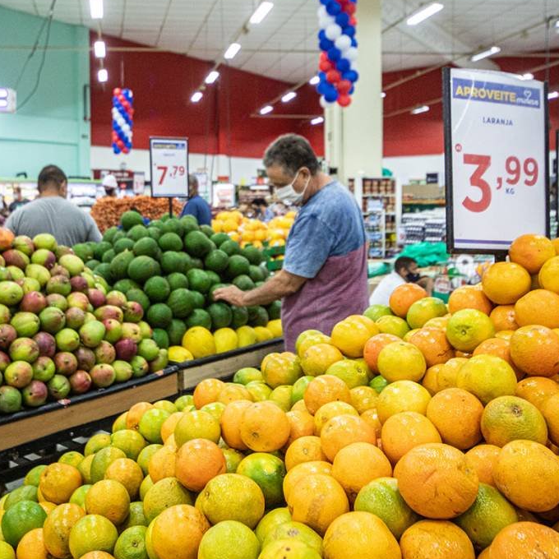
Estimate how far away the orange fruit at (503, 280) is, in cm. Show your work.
Endpoints: (480, 283), (531, 283)
True size ≈ 14.1 cm
Size in pixels = 531 - 480 = 51 px
Focal length ≈ 570 px
Depth = focal length * true size / size in pixels = 570 * 14.1 / 51 = 157.6 cm
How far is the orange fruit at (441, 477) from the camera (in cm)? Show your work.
Endpoints: (396, 480), (479, 481)
True size ≈ 13.8 cm
Size in pixels = sqrt((479 - 396)^2 + (481 - 480)^2) = 83 px
Depth = focal length * true size / size in pixels = 570 * 13.8 / 83 = 94.8 cm
